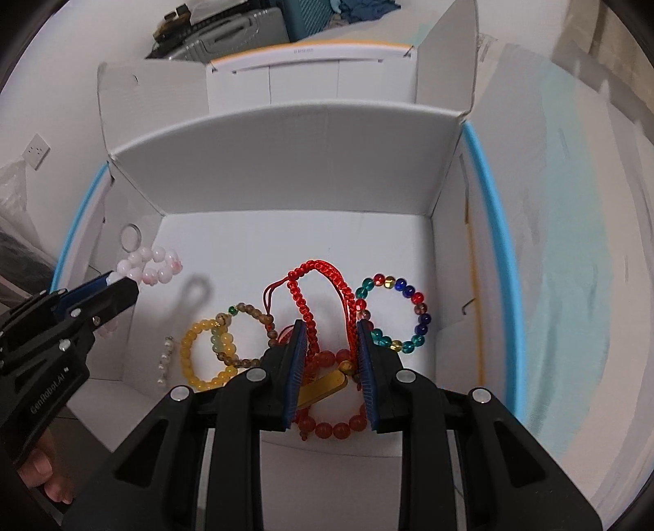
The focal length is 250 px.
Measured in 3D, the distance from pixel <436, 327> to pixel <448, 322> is 2.9 cm.
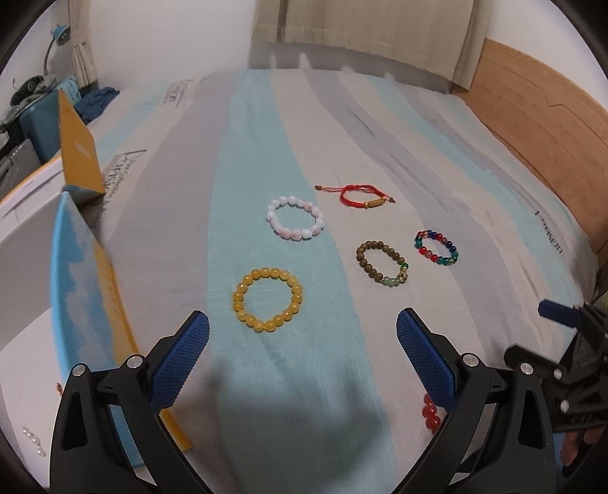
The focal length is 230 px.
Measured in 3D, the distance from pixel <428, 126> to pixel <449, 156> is 23.6 cm.
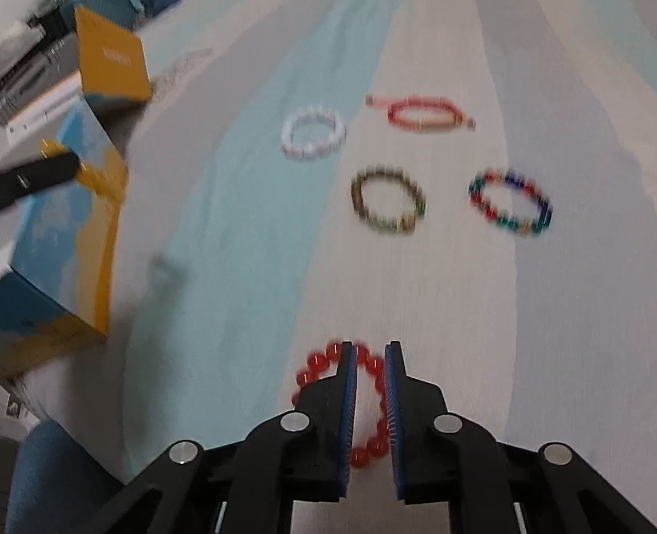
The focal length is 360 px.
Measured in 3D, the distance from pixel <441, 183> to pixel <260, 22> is 57.6 cm.
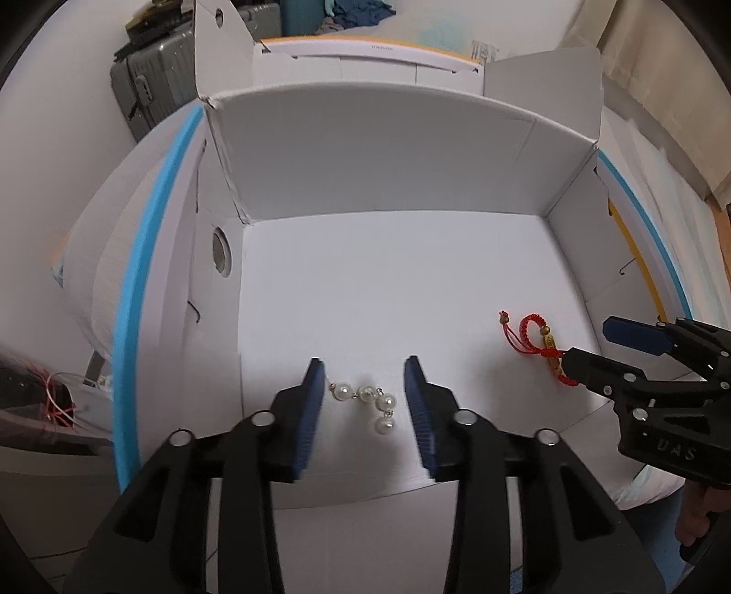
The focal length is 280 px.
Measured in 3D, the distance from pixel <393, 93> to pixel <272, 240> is 14.4 cm.
